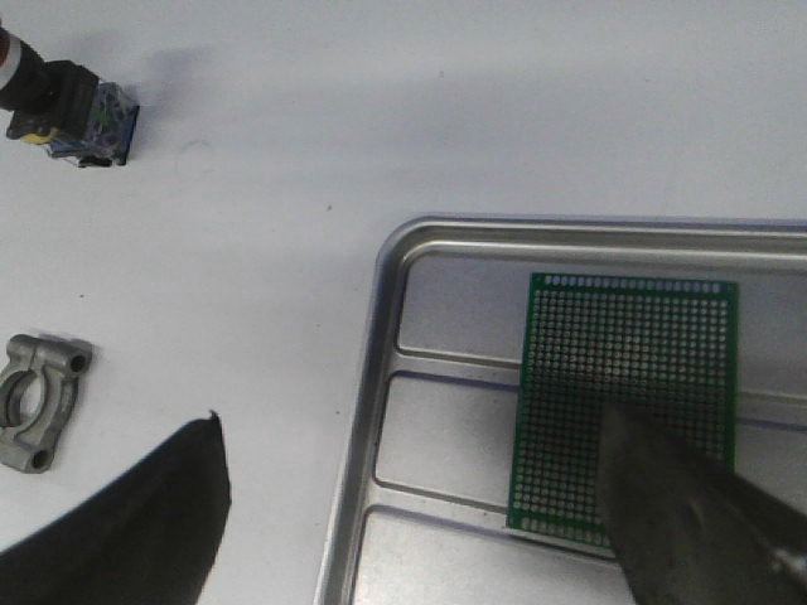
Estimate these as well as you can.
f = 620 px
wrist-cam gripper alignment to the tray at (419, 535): 0.1 inches right / 2.8 inches down
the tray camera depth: 7.8 inches
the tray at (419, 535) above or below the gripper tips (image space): below
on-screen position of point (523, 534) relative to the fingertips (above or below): below
